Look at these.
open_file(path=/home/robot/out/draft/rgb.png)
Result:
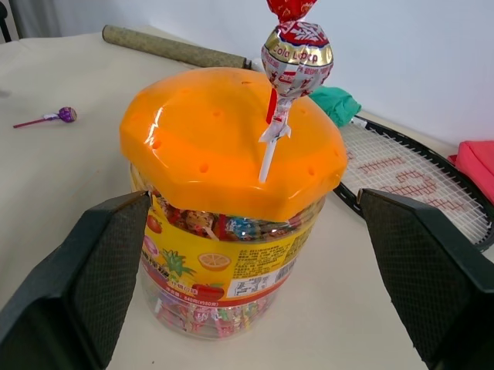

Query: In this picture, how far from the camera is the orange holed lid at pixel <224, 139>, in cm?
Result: 16.3 centimetres
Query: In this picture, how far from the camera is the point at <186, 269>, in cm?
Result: 19.0 centimetres
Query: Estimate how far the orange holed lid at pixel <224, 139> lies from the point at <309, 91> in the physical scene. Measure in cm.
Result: 5.6 centimetres
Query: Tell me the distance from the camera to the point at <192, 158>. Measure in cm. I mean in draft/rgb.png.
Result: 15.9 centimetres
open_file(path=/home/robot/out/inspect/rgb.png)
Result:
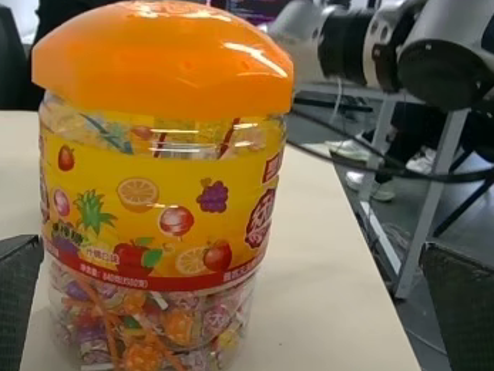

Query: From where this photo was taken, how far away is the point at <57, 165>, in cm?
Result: 27.9 centimetres
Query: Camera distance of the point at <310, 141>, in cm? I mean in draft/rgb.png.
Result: 17.5 centimetres
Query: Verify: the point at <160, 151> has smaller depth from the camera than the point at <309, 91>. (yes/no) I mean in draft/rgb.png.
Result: no
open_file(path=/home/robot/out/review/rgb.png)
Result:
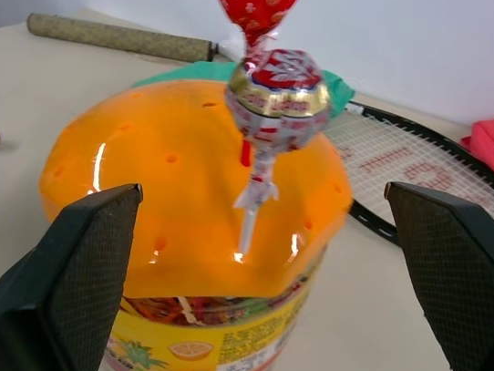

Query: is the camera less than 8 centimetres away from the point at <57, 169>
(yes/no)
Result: no
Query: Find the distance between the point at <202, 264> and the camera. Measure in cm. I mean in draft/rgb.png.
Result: 18.5 centimetres
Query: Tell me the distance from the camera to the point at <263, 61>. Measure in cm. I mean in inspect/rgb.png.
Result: 25.7 centimetres
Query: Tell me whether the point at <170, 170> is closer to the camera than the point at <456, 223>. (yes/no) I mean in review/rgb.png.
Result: no
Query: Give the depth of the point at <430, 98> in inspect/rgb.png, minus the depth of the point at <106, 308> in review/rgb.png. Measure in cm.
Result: 33.1 centimetres
